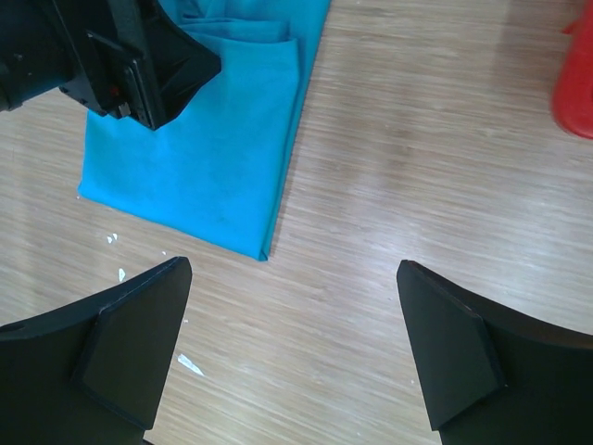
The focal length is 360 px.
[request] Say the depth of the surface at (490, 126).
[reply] About 0.248 meters
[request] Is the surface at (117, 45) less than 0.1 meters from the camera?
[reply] No
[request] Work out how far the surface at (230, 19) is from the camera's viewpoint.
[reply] About 0.275 meters
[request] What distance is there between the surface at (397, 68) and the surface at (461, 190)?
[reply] About 0.100 meters
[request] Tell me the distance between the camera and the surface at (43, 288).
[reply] About 0.459 meters
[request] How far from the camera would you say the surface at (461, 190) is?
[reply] About 0.263 meters
